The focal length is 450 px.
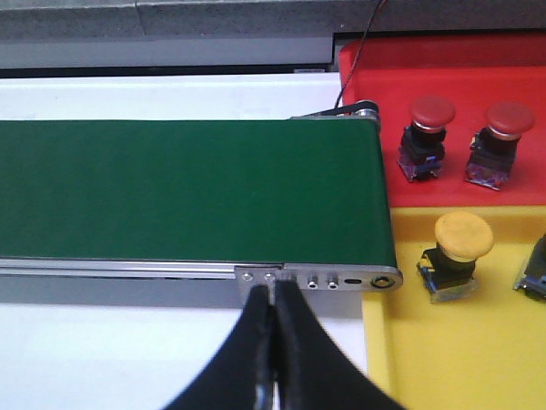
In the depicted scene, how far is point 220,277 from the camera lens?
1.053ft

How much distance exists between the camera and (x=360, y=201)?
0.336 meters

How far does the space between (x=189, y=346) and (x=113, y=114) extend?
313mm

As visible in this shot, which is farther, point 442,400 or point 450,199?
point 450,199

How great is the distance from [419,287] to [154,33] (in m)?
0.406

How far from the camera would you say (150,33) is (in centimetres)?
52.7

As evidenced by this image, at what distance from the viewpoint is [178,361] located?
343mm

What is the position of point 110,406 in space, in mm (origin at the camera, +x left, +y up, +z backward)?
(116, -144, -325)

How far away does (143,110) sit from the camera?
53.5cm

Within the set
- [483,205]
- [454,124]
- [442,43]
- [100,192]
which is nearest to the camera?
[100,192]

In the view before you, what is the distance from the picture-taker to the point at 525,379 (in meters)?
0.314

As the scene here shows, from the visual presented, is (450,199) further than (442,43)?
No

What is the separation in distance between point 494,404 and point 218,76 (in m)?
0.452

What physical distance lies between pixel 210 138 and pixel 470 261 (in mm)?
228

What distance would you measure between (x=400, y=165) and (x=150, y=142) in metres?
0.238

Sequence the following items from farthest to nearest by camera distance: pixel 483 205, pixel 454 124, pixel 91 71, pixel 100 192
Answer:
pixel 91 71 → pixel 454 124 → pixel 483 205 → pixel 100 192

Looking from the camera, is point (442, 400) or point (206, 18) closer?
point (442, 400)

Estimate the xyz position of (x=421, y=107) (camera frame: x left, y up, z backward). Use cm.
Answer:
(-12.7, 8.3, -38.5)

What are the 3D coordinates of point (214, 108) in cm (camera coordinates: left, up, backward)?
(7.0, 11.4, -52.8)

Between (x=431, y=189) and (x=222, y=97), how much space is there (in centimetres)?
26.7

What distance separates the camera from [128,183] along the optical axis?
363 mm

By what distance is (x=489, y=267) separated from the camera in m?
0.372

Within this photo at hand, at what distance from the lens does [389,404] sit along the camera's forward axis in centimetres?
6.5
